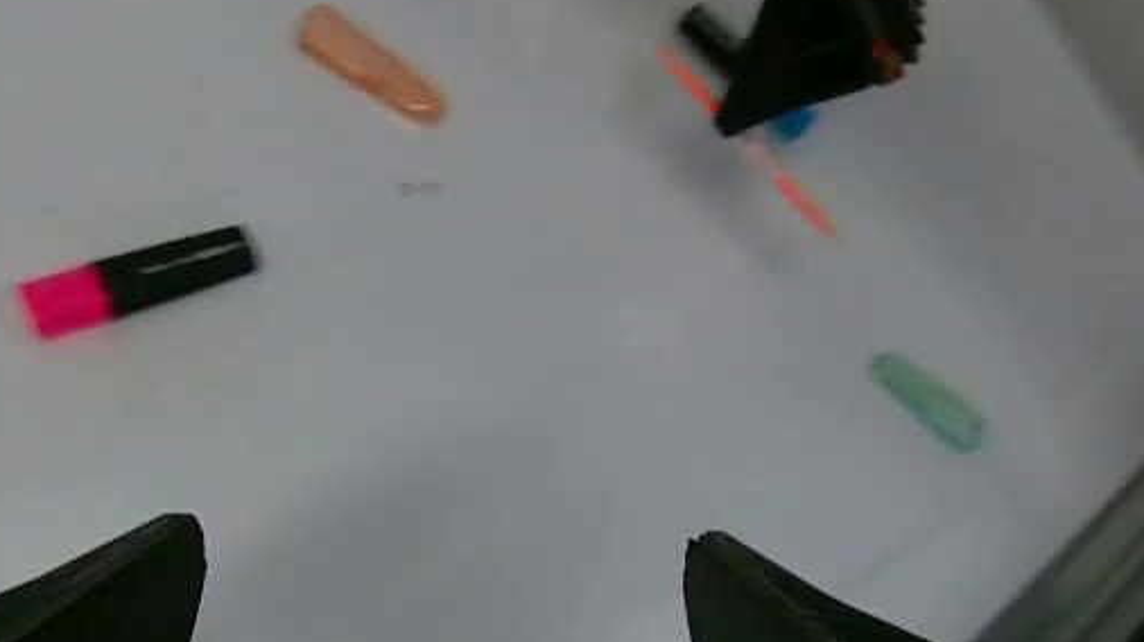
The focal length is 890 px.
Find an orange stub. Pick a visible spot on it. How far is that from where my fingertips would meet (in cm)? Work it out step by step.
Where the fingertips would meet: pixel (438, 543), depth: about 14.9 cm
Orange stub: pixel (331, 39), depth: about 46.2 cm
Ahead = object depth - fingertip depth = 46.2 - 14.9 = 31.3 cm
Right of the fingertips: about -6.9 cm
Down from the fingertips: about -22.8 cm
Straight-line distance = sqrt(ahead^2 + right^2 + down^2) = sqrt(31.3^2 + (-6.9)^2 + (-22.8)^2) = 39.3 cm
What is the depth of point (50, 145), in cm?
41.0
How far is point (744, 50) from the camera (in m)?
0.419
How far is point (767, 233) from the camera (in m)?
0.543
